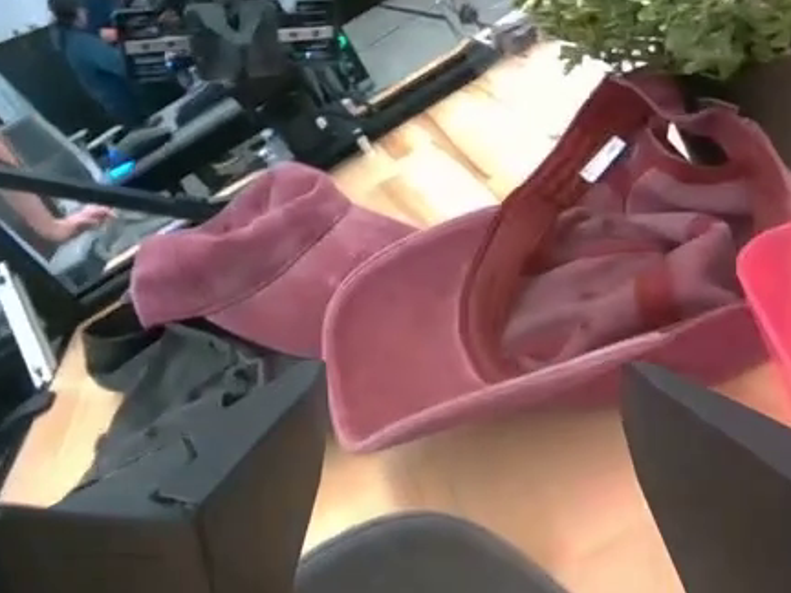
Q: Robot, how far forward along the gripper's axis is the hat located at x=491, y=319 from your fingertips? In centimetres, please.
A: About 21 cm.
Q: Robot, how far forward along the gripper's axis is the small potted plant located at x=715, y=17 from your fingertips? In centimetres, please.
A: About 16 cm.
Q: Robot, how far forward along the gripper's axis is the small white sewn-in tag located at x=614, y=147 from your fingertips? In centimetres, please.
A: About 27 cm.
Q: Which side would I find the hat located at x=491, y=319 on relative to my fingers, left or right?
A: Going by the photo, right.
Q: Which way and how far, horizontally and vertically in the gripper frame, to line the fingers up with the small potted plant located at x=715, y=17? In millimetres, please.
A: It's 103 mm to the right and 73 mm up.
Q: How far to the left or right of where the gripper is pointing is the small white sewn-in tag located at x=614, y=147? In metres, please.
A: Roughly 0.10 m to the right.
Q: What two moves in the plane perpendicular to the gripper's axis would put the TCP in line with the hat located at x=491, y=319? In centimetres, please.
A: The in-plane displacement from the gripper axis to the hat located at x=491, y=319 amounts to 3 cm to the right and 8 cm down.
